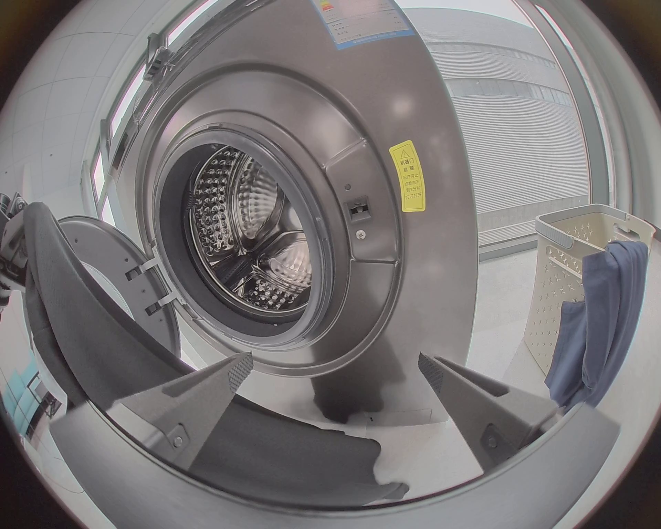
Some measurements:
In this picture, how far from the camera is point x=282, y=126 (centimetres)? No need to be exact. 13 centimetres
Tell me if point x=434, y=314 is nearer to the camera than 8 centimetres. No
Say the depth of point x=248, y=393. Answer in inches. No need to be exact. 16 inches
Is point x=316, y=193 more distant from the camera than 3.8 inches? Yes
